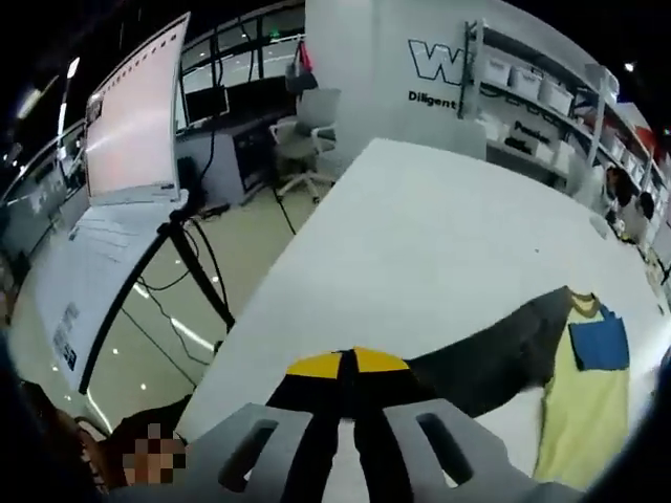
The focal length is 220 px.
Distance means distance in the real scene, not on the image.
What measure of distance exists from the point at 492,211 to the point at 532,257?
163 millimetres

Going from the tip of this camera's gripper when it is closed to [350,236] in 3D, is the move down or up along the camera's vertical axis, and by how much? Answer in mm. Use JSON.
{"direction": "up", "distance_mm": 76}

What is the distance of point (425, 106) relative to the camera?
1.893 metres

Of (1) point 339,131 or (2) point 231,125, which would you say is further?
(1) point 339,131

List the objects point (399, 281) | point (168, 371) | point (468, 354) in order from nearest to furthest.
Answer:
point (468, 354)
point (399, 281)
point (168, 371)

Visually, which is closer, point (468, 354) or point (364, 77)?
point (468, 354)

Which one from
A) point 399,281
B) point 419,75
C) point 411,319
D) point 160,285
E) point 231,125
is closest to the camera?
point 411,319

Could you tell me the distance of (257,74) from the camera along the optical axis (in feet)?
7.584

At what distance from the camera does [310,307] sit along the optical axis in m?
0.266

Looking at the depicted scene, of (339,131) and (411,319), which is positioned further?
(339,131)

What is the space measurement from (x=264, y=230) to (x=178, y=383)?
125.8cm

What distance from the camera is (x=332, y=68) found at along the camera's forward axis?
1.699 m

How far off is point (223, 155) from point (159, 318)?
1331mm

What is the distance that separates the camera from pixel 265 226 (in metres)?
1.689

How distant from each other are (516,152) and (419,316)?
2.042 m

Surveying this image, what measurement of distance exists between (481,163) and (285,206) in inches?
61.36

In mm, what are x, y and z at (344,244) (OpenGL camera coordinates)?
(5, 11, -351)

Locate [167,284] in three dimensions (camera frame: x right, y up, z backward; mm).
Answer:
(-1289, -244, -1267)

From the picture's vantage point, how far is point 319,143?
1.556 metres

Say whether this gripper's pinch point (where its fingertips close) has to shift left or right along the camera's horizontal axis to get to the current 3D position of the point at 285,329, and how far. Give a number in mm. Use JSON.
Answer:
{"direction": "left", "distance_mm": 62}

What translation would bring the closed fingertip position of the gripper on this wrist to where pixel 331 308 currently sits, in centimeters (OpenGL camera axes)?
(-0.9, -1.9, -14.0)

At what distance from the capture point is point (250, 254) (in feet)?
4.839

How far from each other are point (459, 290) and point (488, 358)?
11.0 cm

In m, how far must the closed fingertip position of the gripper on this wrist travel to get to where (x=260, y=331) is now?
0.152

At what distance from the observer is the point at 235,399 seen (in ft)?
0.568

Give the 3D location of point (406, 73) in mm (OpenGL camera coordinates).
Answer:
(682, 1856, -1696)

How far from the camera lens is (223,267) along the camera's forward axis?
1381 millimetres
